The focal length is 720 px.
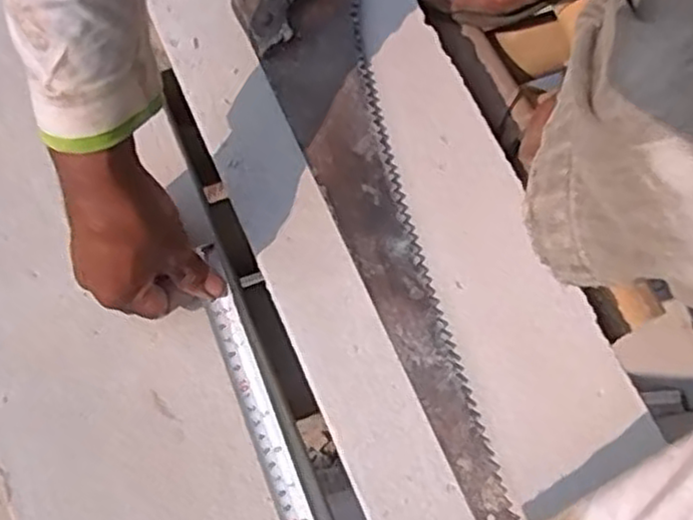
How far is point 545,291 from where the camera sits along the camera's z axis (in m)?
0.515

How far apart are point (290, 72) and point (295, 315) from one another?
0.606ft

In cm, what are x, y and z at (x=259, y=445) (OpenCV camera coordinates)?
(-6.0, 12.7, 50.0)

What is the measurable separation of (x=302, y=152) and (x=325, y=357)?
0.151 metres

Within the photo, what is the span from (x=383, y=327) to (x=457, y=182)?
122 mm

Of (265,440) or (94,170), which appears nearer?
(94,170)

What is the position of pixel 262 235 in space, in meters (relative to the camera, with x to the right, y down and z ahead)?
(-0.061, -0.018, 0.527)

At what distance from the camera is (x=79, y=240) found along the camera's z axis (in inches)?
17.21

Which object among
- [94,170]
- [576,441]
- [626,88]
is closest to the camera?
[626,88]

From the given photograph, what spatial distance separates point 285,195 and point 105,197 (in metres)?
0.154

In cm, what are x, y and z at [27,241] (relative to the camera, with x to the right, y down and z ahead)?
(-24.0, -1.4, 54.1)

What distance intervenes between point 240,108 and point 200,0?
0.348 ft

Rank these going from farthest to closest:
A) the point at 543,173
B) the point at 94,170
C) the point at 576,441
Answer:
the point at 576,441 → the point at 94,170 → the point at 543,173

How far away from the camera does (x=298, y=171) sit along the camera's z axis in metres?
0.538

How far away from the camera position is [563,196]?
264 millimetres

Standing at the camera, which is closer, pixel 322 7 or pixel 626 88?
pixel 626 88

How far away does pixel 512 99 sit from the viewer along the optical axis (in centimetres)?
61.2

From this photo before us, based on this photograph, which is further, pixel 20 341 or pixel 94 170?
pixel 20 341

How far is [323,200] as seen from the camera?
0.531 m

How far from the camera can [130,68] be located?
1.275 ft

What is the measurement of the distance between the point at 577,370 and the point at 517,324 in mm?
50

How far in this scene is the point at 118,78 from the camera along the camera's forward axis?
383 mm

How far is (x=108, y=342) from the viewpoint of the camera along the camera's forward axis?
52.1 cm
